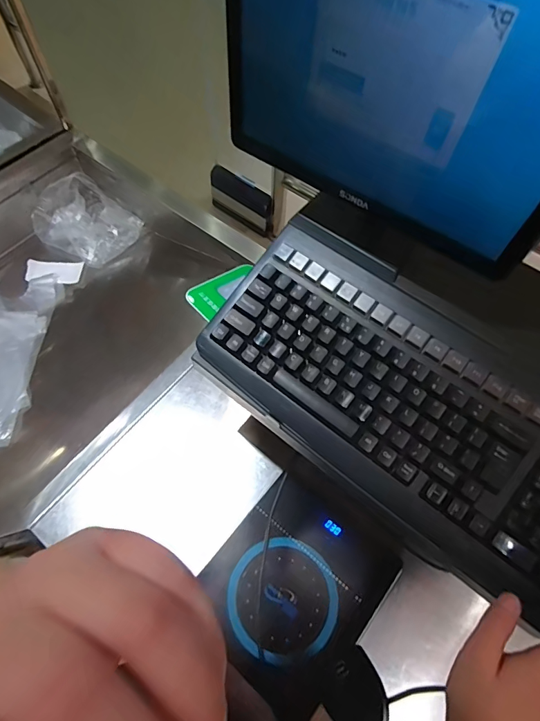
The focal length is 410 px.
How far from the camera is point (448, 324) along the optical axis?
37.2 centimetres

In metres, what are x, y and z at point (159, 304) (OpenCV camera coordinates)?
(-0.273, -0.139, 1.001)

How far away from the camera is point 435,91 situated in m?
0.258

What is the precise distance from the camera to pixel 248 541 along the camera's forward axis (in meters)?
0.551

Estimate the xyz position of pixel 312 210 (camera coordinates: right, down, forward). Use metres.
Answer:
(0.044, -0.156, 0.426)

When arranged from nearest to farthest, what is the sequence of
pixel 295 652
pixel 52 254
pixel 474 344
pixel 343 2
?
pixel 343 2, pixel 474 344, pixel 295 652, pixel 52 254

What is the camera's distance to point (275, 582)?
20.70 inches

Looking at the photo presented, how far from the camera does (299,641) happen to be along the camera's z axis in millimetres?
496

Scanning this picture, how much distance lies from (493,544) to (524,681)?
8.5cm

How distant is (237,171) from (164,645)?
6.055 ft

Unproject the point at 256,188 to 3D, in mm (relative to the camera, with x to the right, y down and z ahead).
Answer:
(-58, -719, 1713)

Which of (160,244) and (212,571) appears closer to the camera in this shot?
(212,571)

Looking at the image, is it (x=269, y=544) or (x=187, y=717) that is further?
(x=269, y=544)

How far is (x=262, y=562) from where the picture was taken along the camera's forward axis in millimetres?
537

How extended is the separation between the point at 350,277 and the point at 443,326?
3.74 inches

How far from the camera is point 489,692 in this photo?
0.277 metres

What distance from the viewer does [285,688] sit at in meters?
0.472

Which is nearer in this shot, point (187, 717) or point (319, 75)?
point (187, 717)

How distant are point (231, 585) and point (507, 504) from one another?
353 millimetres

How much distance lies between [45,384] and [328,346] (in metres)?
0.796

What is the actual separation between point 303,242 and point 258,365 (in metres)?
0.132

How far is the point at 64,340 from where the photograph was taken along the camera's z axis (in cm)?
93.5

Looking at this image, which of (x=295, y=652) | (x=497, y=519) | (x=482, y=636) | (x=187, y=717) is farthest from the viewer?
(x=295, y=652)
